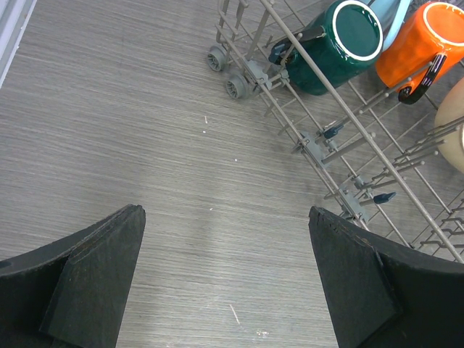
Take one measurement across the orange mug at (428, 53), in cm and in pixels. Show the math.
Actual size ≈ 7.9 cm
Edge pixels: (403, 26), (446, 71)
Apparent size = √((446 − 403)² + (71 − 26)²) = 62 px
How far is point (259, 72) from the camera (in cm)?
31.9
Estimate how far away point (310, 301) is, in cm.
35.3
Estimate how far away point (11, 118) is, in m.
0.32
